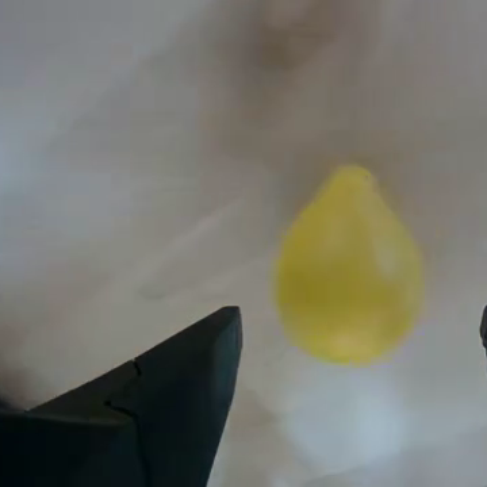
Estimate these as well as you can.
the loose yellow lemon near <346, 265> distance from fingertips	36 millimetres
